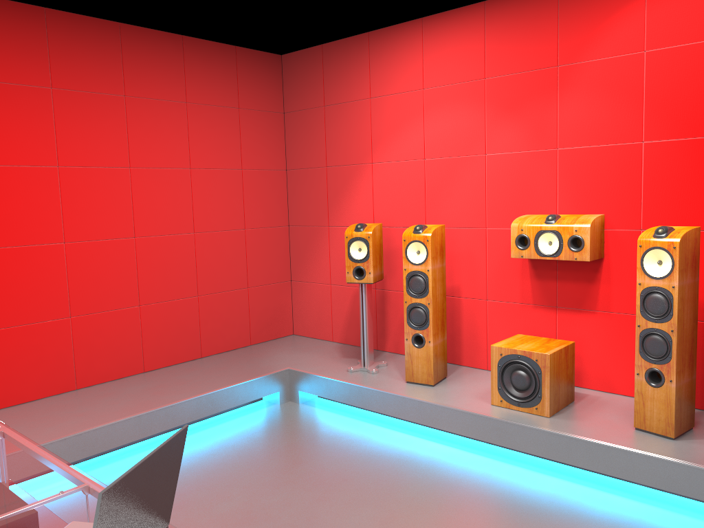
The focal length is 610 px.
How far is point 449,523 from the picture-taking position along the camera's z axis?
9.12ft

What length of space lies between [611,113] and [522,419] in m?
1.84

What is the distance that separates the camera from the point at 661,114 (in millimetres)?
3382

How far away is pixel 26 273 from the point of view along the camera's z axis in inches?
152

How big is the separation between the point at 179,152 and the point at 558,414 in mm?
3233

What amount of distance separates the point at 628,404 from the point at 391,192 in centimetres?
221

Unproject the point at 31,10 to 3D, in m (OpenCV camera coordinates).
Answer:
(-2.00, -1.58, 3.81)

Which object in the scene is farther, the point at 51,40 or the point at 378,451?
the point at 51,40

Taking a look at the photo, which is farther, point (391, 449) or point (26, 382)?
point (26, 382)

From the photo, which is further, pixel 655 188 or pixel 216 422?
pixel 216 422

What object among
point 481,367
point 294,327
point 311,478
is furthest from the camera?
point 294,327

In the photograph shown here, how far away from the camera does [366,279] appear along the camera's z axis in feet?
13.9

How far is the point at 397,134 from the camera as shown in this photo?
15.1ft

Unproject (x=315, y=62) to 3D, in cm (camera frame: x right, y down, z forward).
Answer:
(-31, -168, 508)

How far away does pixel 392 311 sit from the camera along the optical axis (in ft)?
15.8

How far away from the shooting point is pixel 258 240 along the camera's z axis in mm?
5250

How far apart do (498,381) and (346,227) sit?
201 cm

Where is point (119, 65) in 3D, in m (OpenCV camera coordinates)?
(-1.62, -1.38, 4.25)

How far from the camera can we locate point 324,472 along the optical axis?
3334 millimetres

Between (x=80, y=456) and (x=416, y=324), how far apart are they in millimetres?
2125

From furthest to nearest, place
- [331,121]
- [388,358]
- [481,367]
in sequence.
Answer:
[331,121], [388,358], [481,367]

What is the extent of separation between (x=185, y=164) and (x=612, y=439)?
11.4ft

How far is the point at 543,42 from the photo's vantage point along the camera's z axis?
3785mm
